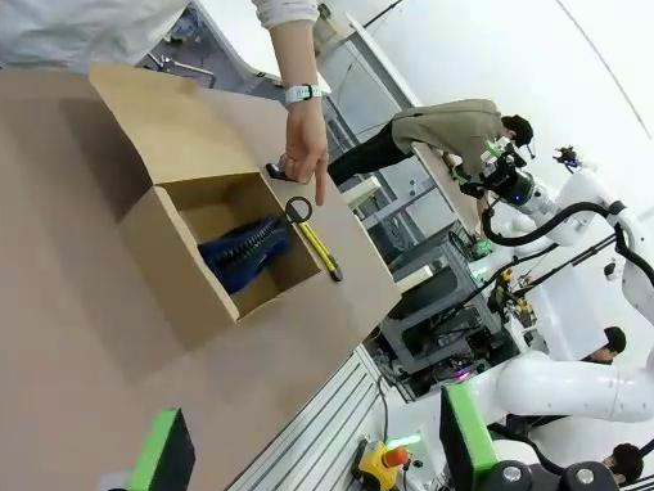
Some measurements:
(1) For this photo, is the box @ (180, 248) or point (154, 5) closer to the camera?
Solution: The box @ (180, 248) is closer to the camera.
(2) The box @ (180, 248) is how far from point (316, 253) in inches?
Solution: 17.1 inches or so.
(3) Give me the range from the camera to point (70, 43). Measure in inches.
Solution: The depth is 23.4 inches.
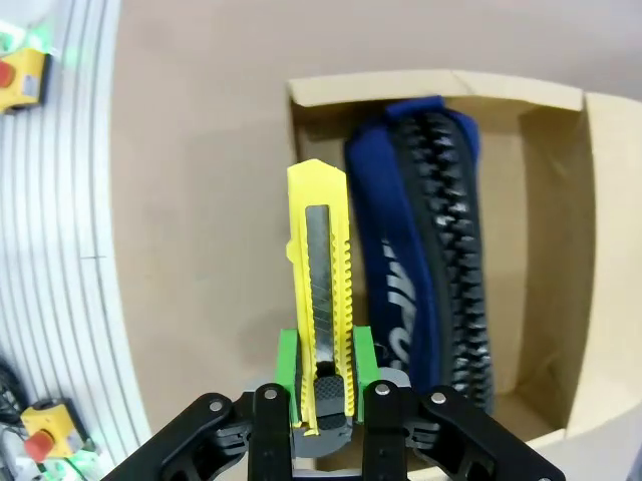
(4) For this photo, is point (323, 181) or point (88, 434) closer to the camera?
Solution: Point (323, 181) is closer to the camera.
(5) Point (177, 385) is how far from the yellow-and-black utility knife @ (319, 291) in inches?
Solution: 8.2 inches or so.
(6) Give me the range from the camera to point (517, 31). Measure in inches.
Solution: The depth is 9.5 inches.
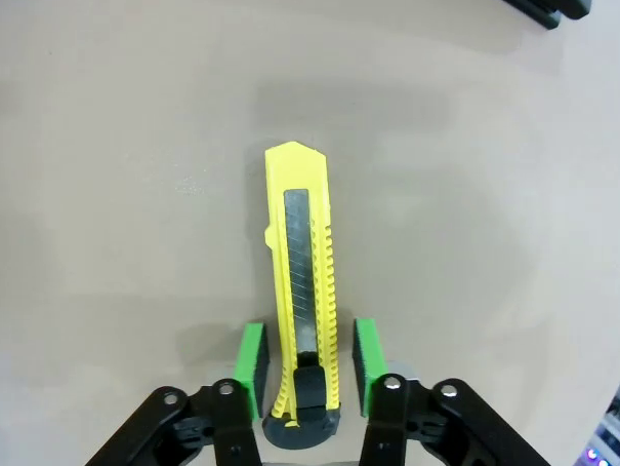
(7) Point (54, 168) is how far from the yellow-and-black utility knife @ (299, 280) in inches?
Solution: 4.5 inches or so.
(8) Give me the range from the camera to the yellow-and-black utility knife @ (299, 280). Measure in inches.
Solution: The depth is 5.7 inches.
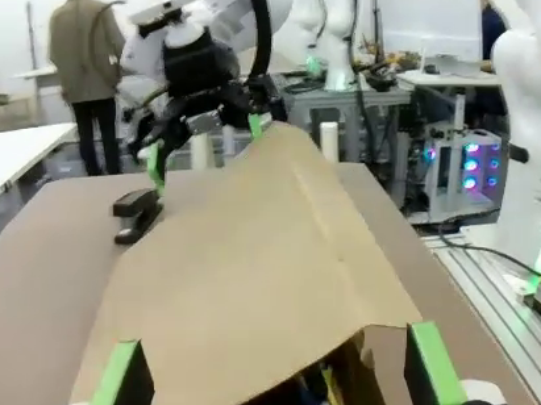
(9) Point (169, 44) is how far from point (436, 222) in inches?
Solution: 91.3 inches or so.
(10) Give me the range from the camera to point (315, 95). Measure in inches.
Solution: The depth is 86.7 inches.
